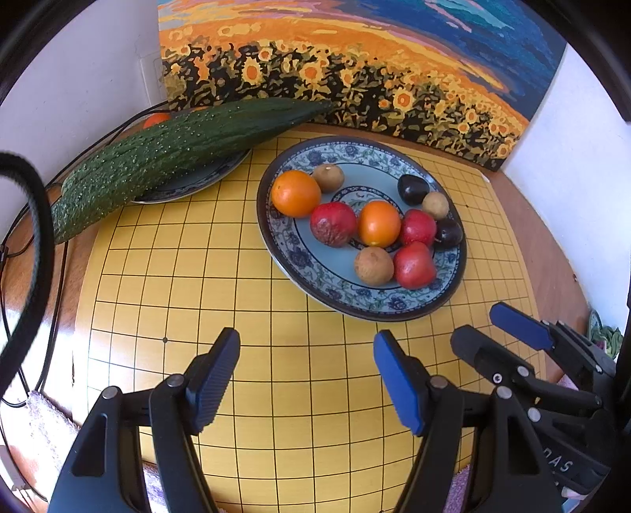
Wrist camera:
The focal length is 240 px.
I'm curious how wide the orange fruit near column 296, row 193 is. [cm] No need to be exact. 3
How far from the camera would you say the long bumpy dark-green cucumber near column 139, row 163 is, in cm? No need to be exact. 13
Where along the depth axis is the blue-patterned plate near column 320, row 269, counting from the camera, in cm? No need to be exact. 16
